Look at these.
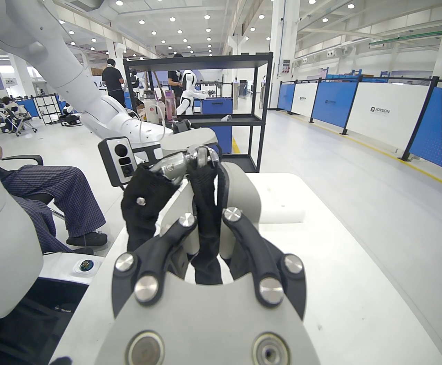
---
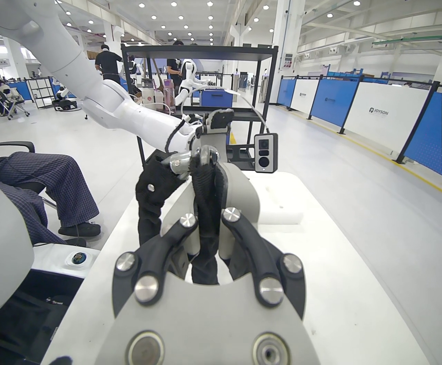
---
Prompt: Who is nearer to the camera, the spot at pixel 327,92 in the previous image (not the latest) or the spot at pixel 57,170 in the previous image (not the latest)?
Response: The spot at pixel 57,170 in the previous image (not the latest) is closer.

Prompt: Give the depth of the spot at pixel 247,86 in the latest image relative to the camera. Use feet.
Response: Somewhere near 16.9 feet.

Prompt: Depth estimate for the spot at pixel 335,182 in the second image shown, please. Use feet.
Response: I'd estimate 5.8 feet.

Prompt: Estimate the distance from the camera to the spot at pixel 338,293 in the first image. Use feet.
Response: Estimated at 0.9 feet.

